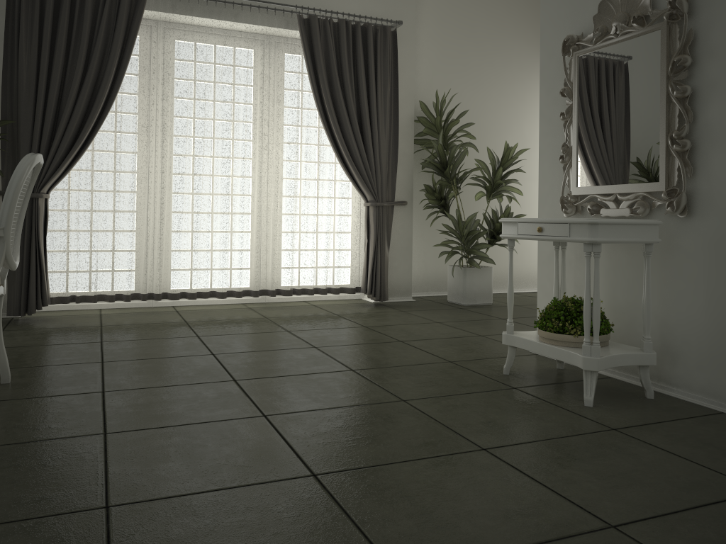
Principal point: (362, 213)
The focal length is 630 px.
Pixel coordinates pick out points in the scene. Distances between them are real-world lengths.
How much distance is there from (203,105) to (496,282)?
3656 mm

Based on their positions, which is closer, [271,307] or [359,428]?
[359,428]

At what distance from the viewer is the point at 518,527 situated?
1606mm

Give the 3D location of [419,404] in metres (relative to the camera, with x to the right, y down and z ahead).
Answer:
(0.24, 0.82, 2.66)

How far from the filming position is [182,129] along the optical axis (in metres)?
5.22

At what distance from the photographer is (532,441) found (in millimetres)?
2235

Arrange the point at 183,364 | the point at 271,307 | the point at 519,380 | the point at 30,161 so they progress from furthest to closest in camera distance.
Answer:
the point at 271,307 > the point at 183,364 > the point at 519,380 > the point at 30,161

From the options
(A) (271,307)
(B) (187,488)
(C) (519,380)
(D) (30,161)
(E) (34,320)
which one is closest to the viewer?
(B) (187,488)

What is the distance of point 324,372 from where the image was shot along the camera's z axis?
10.5 ft

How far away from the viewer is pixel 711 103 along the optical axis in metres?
2.73

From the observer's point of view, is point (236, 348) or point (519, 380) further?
point (236, 348)

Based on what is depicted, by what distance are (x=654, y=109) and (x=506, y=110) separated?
4083 millimetres

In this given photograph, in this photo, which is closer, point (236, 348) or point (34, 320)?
point (236, 348)

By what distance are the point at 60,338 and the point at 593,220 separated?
3294mm

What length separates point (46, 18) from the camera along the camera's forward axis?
4665 mm

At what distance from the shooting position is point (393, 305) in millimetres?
5754

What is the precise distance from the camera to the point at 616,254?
10.5 ft

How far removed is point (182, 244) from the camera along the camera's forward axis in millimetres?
5238

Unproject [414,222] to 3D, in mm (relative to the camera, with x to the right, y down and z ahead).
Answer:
(534, 103, 6497)

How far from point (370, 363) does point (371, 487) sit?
62.9 inches

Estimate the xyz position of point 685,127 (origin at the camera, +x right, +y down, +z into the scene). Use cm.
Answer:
(144, -38, 278)

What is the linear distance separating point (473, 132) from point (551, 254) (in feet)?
10.9

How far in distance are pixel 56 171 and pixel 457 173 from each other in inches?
131
